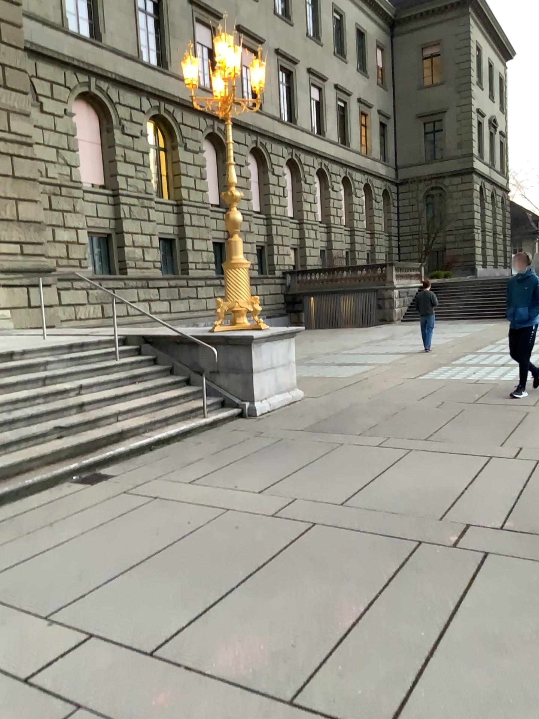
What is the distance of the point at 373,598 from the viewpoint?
3078mm

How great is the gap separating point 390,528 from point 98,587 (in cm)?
188

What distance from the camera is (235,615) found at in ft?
9.84

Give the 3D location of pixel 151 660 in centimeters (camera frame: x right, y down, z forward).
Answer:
(-52, 138, 266)

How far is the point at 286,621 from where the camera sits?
292 centimetres

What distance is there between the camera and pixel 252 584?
331 cm

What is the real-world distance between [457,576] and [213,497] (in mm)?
2132

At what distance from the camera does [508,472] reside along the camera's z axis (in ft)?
16.1

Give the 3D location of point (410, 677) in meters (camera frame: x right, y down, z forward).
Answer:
(0.58, 1.34, 2.45)

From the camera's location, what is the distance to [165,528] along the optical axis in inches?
166

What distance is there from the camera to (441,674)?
8.05 feet

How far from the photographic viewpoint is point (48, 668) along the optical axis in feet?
8.72

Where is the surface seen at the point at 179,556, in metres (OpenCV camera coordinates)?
(-0.56, 1.28, 3.74)

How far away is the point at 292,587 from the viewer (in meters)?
3.26
